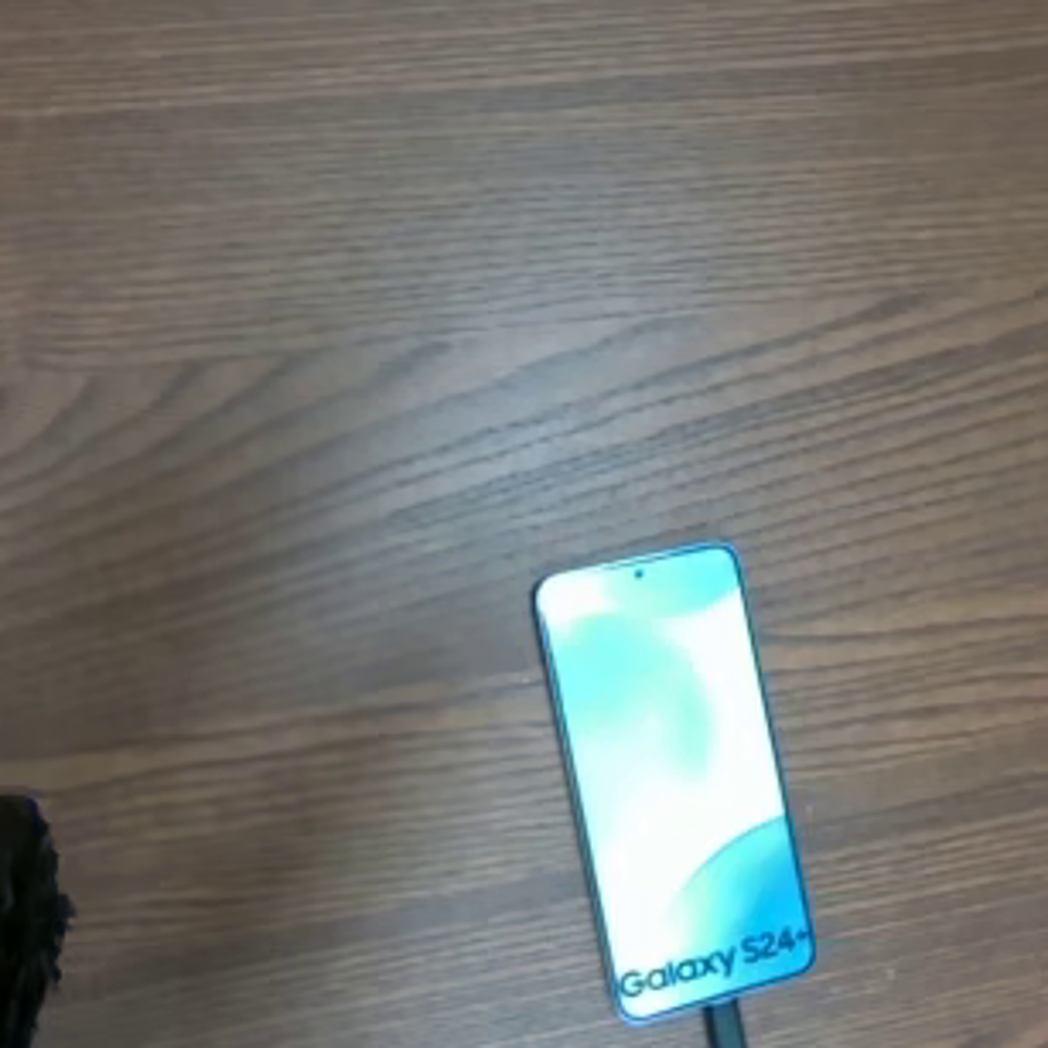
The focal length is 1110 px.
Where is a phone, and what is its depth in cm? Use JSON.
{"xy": [670, 742], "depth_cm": 39.2}
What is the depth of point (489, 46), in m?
0.408
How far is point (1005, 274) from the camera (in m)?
0.444
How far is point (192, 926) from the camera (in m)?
0.363
